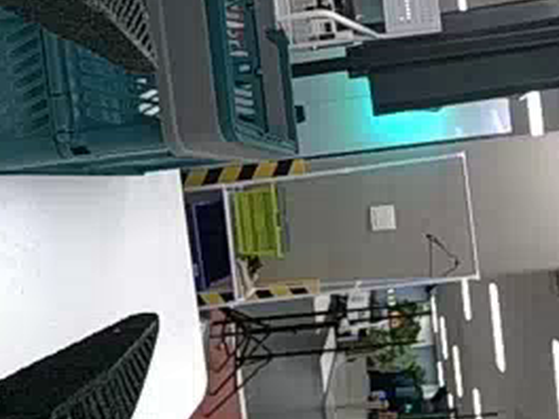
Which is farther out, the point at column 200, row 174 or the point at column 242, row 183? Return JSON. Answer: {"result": "point at column 200, row 174"}
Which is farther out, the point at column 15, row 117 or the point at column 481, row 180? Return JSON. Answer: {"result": "point at column 481, row 180"}
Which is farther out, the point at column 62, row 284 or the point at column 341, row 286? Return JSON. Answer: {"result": "point at column 341, row 286"}
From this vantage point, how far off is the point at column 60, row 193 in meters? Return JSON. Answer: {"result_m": 0.56}
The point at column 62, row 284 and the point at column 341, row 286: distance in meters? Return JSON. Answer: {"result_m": 1.90}
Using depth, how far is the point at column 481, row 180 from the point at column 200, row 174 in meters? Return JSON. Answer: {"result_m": 1.48}
